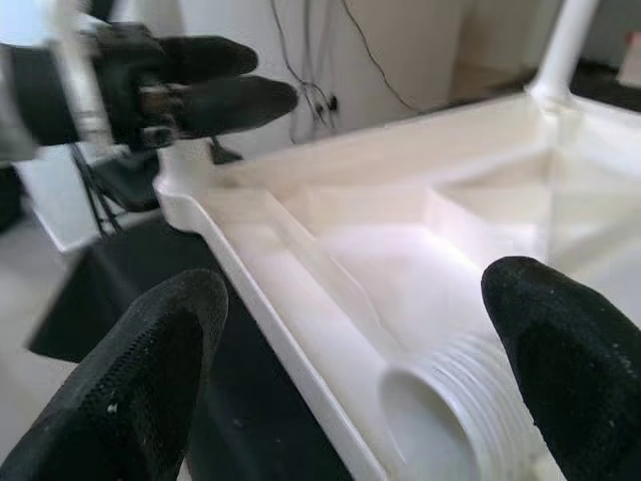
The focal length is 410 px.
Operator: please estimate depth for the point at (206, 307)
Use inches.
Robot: 3.4 inches, roughly.
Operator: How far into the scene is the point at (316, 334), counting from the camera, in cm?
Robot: 21.9 centimeters or so.
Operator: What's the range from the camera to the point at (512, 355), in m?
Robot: That's 0.088 meters.
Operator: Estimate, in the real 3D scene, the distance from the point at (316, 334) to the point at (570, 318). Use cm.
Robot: About 16.2 centimeters apart.
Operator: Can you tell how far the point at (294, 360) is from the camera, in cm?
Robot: The point at (294, 360) sits about 20.9 centimeters away.
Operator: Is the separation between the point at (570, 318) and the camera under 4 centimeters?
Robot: nope
